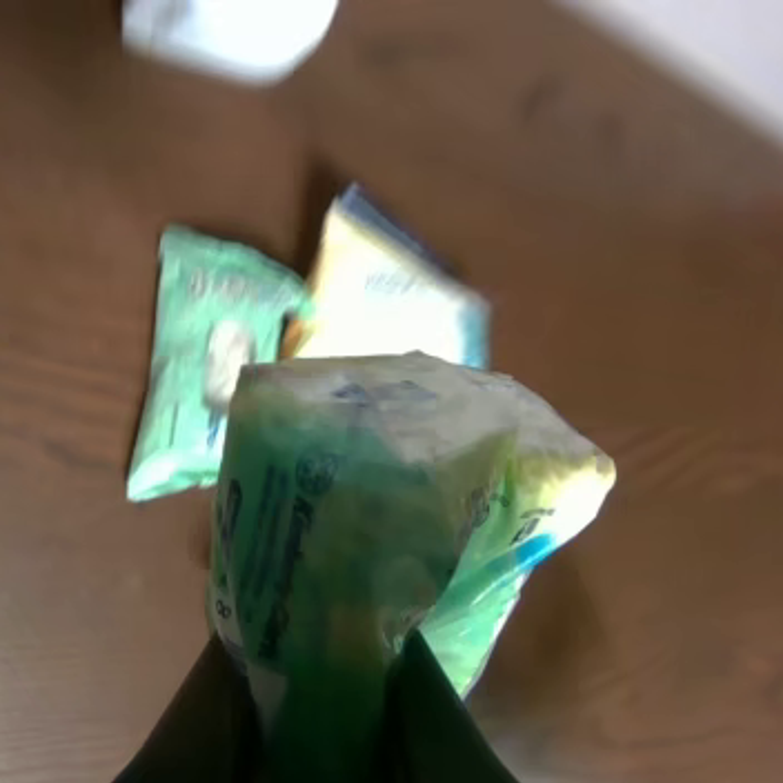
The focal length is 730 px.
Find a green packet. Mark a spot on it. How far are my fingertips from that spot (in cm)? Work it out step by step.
Where the fingertips would meet: at (291, 658), depth ~ 9.5 cm
Green packet: at (232, 292), depth ~ 32.8 cm
Ahead = object depth - fingertip depth = 32.8 - 9.5 = 23.3 cm
Right of the fingertips ~ -2.9 cm
Down from the fingertips ~ -8.4 cm
Distance = sqrt(ahead**2 + right**2 + down**2) = sqrt(23.3**2 + (-2.9)**2 + (-8.4)**2) = 24.9 cm
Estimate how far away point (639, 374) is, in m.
0.566
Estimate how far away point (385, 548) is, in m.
0.072
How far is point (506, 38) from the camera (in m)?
0.462
